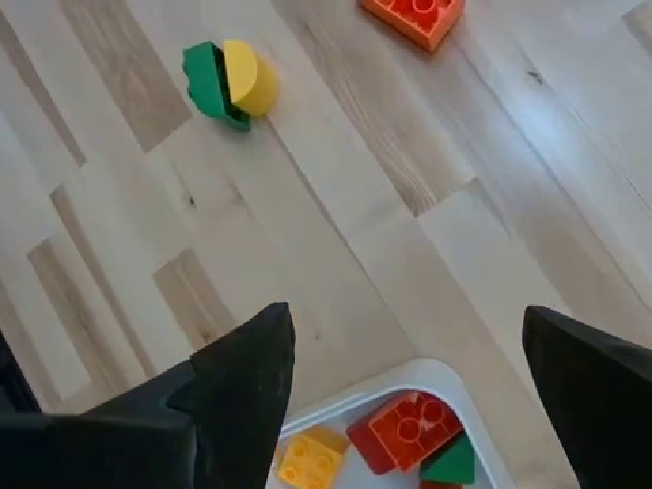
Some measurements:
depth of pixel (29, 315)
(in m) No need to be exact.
0.37 m
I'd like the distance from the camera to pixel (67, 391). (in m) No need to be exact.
0.35 m
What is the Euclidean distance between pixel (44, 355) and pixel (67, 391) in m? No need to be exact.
0.03 m
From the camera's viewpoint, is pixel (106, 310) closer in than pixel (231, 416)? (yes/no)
no
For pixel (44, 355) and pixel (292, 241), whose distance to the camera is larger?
pixel (44, 355)
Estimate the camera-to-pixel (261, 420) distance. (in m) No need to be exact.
0.08 m
